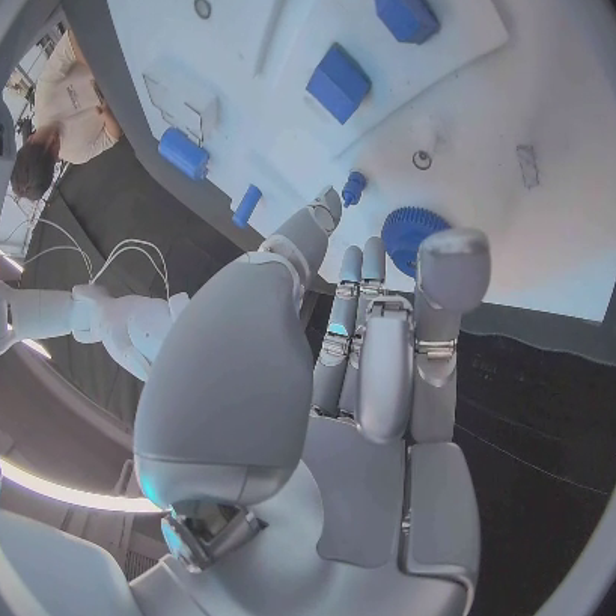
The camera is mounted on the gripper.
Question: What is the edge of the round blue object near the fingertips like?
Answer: Its edge is ridged with many small teeth.

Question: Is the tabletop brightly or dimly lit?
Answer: Brightly lit

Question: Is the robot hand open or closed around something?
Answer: Partly open, holding nothing

Question: Compute the norm of the vector from the surface at (317, 332) to the spot seen at (413, 232). Use a full sentence.
Answer: The surface at (317, 332) and the spot seen at (413, 232) sit about 1.070 meters from each other.

